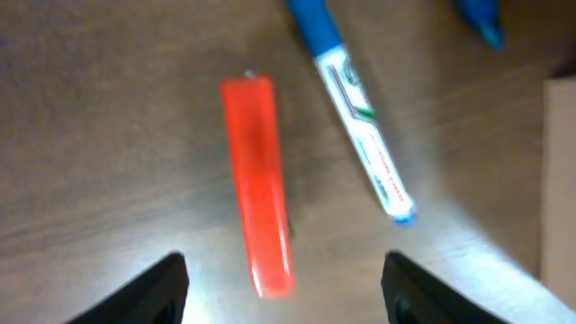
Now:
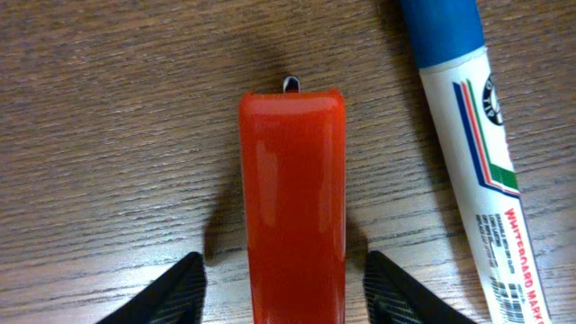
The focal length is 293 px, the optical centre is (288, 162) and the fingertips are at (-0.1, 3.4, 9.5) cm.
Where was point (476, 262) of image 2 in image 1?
[365, 169]
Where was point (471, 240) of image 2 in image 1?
[357, 153]
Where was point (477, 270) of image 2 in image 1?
[367, 175]
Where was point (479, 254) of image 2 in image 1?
[363, 161]
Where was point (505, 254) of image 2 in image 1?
[372, 157]
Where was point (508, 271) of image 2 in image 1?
[376, 167]
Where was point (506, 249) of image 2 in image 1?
[372, 153]
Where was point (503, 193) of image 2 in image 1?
[364, 122]
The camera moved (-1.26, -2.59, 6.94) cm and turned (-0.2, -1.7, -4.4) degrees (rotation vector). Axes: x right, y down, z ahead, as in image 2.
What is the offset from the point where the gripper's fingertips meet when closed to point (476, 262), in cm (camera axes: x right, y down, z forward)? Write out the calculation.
Same point in image 1: (365, 169)
Lens distortion: small
With the camera's turn undone = (365, 169) rotated by (0.2, 1.7, 4.4) degrees = (374, 174)
Parallax in x = 374 - 476 = -102 px
Pixels from centre = 374 - 288 = 86 px
Depth = (focal length * move right - pixels from centre * move ahead) / parallax = (293 * (-1.26) - 86 * 6.94) / (-102) = (-369.18 - 596.84) / (-102) = -966.02 / (-102) = 9.5 cm
Right of the camera = (x - centre x) * depth / focal length = (476 - 288) * 9.5 / 293 = 6.1 cm
Down from the camera = (y - centre y) * depth / focal length = (262 - 162) * 9.5 / 293 = 3.2 cm
Offset = (right, down, depth) - fingertips = (6.1, 3.2, 9.5) - (-0.1, 3.4, 9.5) = (6.2, -0.2, 0.0) cm
Would closing now pinch that exact spot? no
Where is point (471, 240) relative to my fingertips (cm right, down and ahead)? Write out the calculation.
Same point in image 1: (357, 153)
Lens distortion: small
With the camera's turn undone = (357, 153) rotated by (0.2, 1.7, 4.4) degrees = (367, 158)
Parallax in x = 367 - 471 = -104 px
Pixels from centre = 367 - 288 = 79 px
Depth = (focal length * move right - pixels from centre * move ahead) / parallax = (293 * (-1.26) - 79 * 6.94) / (-104) = (-369.18 - 548.26) / (-104) = -917.44 / (-104) = 8.8 cm
Right of the camera = (x - centre x) * depth / focal length = (471 - 288) * 8.8 / 293 = 5.5 cm
Down from the camera = (y - centre y) * depth / focal length = (240 - 162) * 8.8 / 293 = 2.3 cm
Offset = (right, down, depth) - fingertips = (5.5, 2.3, 8.8) - (-0.1, 3.4, 9.5) = (5.6, -1.1, -0.7) cm
Would closing now pinch that exact spot? no
